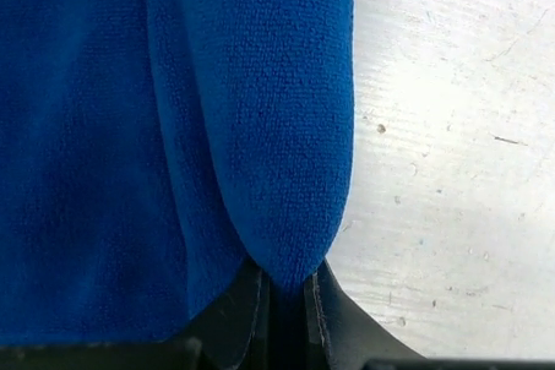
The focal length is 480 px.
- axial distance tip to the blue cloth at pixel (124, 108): 4 centimetres.
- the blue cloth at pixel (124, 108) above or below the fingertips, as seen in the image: Above.
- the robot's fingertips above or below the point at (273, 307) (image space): Above.
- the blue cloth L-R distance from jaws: 5 centimetres to the left.
